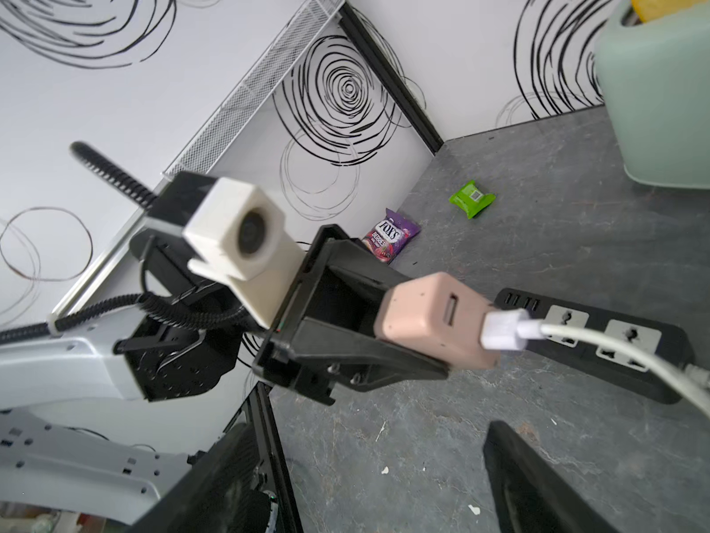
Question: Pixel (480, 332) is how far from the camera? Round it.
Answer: about 12 cm

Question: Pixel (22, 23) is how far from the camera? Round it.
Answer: about 49 cm

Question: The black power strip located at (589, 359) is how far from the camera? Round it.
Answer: about 24 cm

